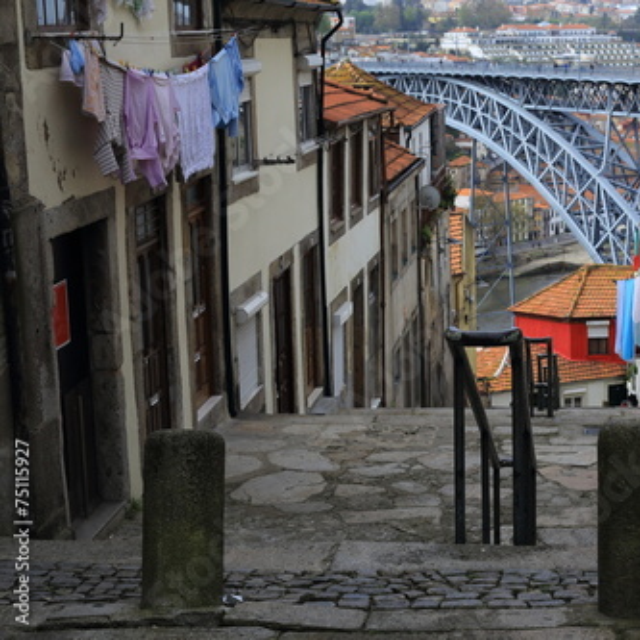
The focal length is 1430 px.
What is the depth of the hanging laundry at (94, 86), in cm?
601.6
